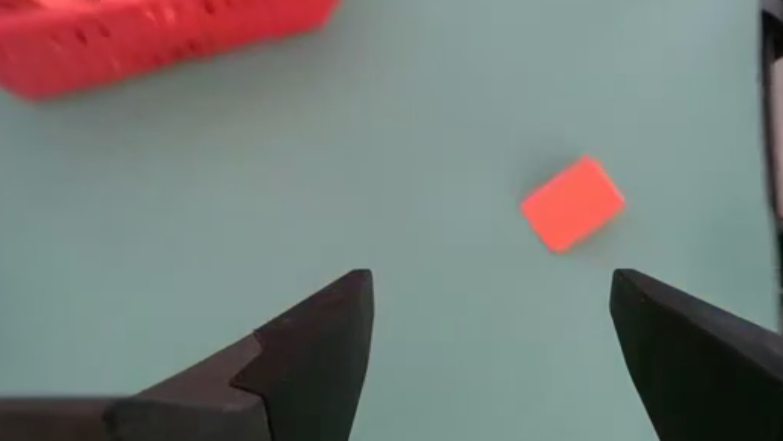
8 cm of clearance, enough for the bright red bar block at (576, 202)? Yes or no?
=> Yes
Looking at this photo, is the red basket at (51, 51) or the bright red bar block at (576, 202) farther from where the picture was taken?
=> bright red bar block
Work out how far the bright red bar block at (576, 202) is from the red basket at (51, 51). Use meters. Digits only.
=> 0.212
